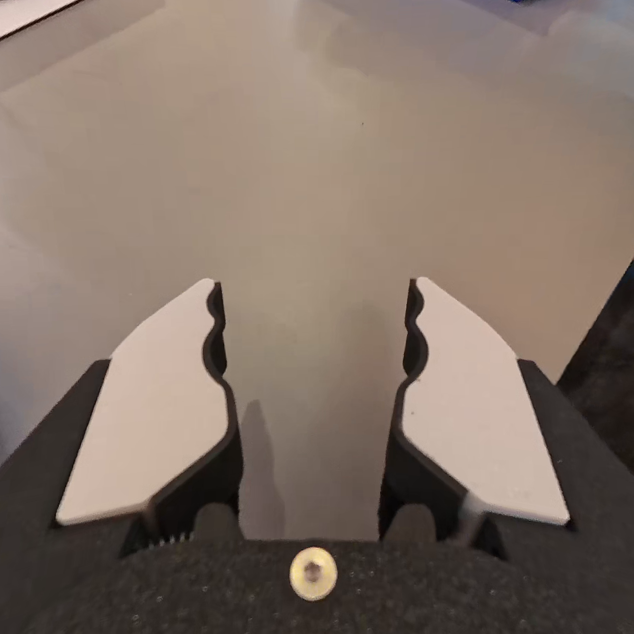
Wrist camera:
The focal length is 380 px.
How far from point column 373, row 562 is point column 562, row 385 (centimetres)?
29.4 centimetres
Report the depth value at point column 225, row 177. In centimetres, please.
24.7 centimetres
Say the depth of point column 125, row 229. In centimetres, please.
23.1 centimetres
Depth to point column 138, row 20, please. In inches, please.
13.0 inches
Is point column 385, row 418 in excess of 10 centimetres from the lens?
yep
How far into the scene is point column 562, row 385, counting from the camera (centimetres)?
28.6 centimetres
